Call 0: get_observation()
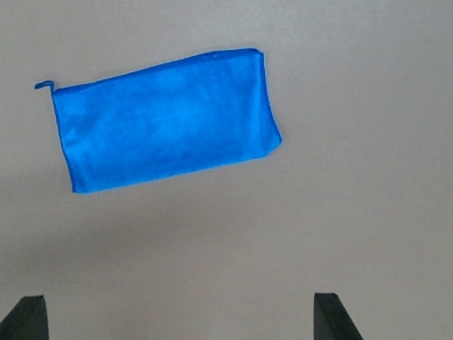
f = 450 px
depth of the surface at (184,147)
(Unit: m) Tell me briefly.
0.616m from the camera.
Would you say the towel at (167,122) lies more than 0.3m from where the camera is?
yes
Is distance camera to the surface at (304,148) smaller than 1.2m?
yes
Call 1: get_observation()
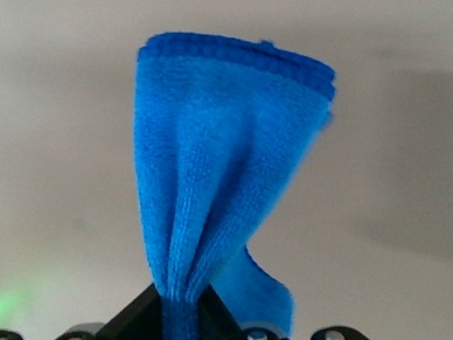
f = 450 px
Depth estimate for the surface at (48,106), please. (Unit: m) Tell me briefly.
Around 0.513m.
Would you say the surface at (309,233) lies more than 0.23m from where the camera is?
yes
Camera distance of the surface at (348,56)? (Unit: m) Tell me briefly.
0.326m.
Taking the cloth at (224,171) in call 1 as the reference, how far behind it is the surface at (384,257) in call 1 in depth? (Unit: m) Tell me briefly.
0.230m, approximately.
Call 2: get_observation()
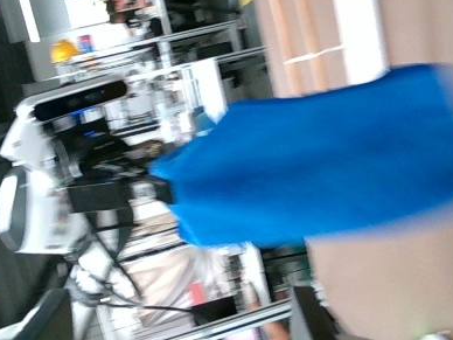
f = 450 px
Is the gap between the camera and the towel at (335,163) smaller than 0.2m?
no
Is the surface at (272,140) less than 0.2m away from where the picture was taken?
no
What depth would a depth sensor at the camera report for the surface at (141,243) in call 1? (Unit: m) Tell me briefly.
The depth is 0.510m.
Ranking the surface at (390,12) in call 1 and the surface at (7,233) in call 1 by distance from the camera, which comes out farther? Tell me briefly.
The surface at (7,233) in call 1 is further.
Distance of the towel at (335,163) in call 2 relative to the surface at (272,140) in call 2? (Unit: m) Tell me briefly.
approx 0.042m
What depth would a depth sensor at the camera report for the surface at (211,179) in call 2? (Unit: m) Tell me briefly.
About 0.295m from the camera.
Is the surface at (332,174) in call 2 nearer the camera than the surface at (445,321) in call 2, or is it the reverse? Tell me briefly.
The surface at (332,174) in call 2, I think.
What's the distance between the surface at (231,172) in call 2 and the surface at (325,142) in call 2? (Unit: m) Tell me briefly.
About 0.062m, straight-line.
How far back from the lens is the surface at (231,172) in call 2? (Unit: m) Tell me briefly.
The camera is 0.293m from the surface at (231,172) in call 2.
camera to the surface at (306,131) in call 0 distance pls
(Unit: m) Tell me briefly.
The depth is 0.619m.
